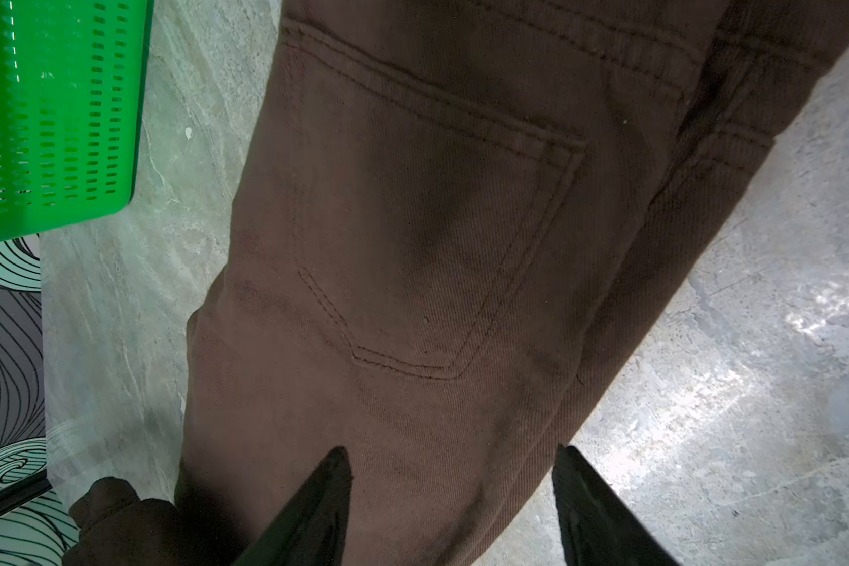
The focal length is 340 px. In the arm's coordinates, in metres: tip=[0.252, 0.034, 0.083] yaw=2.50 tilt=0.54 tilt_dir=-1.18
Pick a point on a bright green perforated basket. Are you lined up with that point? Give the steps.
Bright green perforated basket: pixel (50, 33)
Going straight down, the gripper lands at: (506, 378)
Error right in the picture ≈ -0.267 m
Error up in the picture ≈ 0.155 m
Picture right, in the arm's axes = (cos(yaw), sin(yaw)) = (cos(2.50), sin(2.50)) = (-0.801, 0.598)
Picture up, in the arm's axes = (-sin(yaw), cos(yaw)) = (-0.598, -0.801)
Move = error right * picture right + error up * picture up = -0.267 * (-0.801, 0.598) + 0.155 * (-0.598, -0.801) = (0.121, -0.284) m
New position = tip + move = (0.252, 0.034) + (0.121, -0.284) = (0.373, -0.250) m
Length of the move = sqrt(0.121^2 + (-0.284)^2) = 0.309 m
Lined up (within 0.02 m)? 0.309 >= 0.02, so no
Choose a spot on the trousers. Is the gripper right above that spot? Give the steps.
Trousers: pixel (513, 141)
Going straight down, the gripper lands at: (506, 378)
Error right in the picture ≈ 0.002 m
Error up in the picture ≈ 0.085 m
Picture right, in the arm's axes = (cos(yaw), sin(yaw)) = (cos(2.50), sin(2.50)) = (-0.801, 0.598)
Picture up, in the arm's axes = (-sin(yaw), cos(yaw)) = (-0.598, -0.801)
Move = error right * picture right + error up * picture up = 0.002 * (-0.801, 0.598) + 0.085 * (-0.598, -0.801) = (-0.052, -0.067) m
New position = tip + move = (0.252, 0.034) + (-0.052, -0.067) = (0.200, -0.033) m
Length of the move = sqrt((-0.052)^2 + (-0.067)^2) = 0.085 m
Lined up (within 0.02 m)? 0.085 >= 0.02, so no
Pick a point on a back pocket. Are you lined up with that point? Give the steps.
Back pocket: pixel (432, 183)
Going straight down, the gripper lands at: (506, 378)
Error right in the picture ≈ -0.027 m
Error up in the picture ≈ 0.073 m
Picture right, in the arm's axes = (cos(yaw), sin(yaw)) = (cos(2.50), sin(2.50)) = (-0.801, 0.598)
Picture up, in the arm's axes = (-sin(yaw), cos(yaw)) = (-0.598, -0.801)
Move = error right * picture right + error up * picture up = -0.027 * (-0.801, 0.598) + 0.073 * (-0.598, -0.801) = (-0.022, -0.075) m
New position = tip + move = (0.252, 0.034) + (-0.022, -0.075) = (0.230, -0.041) m
Length of the move = sqrt((-0.022)^2 + (-0.075)^2) = 0.078 m
Lined up (within 0.02 m)? 0.078 >= 0.02, so no
